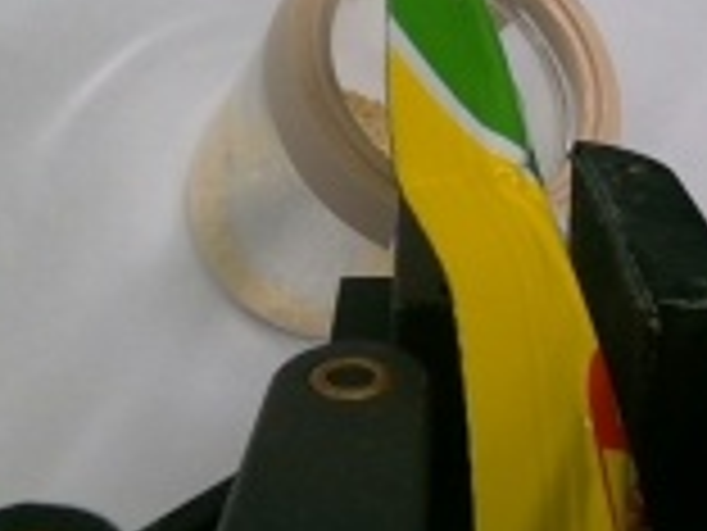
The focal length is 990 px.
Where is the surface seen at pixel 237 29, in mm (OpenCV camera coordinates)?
(-35, -72, 300)

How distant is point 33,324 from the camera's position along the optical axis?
256 mm

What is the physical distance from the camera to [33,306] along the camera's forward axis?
25.7cm

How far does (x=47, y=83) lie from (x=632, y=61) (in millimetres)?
205

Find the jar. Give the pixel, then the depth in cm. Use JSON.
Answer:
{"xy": [346, 156], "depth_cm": 19.3}

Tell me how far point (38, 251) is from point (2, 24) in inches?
2.58

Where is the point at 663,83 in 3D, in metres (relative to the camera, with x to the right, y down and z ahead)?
(0.116, -0.068, 0.357)

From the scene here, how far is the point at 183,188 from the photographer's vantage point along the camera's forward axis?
0.919 ft

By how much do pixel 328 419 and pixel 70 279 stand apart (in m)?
0.205

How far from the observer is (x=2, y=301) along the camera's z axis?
0.254m

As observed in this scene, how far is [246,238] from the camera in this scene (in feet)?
0.909

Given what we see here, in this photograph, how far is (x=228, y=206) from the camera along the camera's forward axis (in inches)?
10.91

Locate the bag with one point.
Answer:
[500,329]

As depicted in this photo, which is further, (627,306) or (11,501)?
(11,501)

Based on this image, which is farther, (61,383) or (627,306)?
(61,383)

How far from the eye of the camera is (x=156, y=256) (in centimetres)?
27.2

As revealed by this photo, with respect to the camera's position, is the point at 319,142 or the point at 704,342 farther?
the point at 319,142

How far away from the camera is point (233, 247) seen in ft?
0.892

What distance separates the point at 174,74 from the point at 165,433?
0.336 feet
